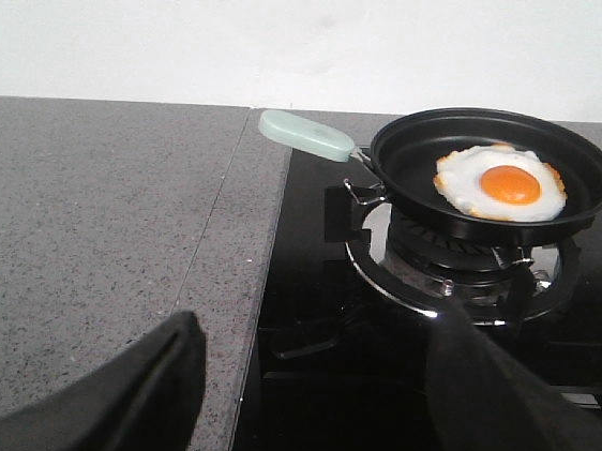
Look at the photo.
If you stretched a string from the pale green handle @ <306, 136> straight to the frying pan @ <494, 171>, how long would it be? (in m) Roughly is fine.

0.13 meters

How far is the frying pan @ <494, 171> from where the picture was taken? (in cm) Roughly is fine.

37 centimeters

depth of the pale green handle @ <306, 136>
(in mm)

346 millimeters

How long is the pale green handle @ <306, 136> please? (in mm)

68 millimeters

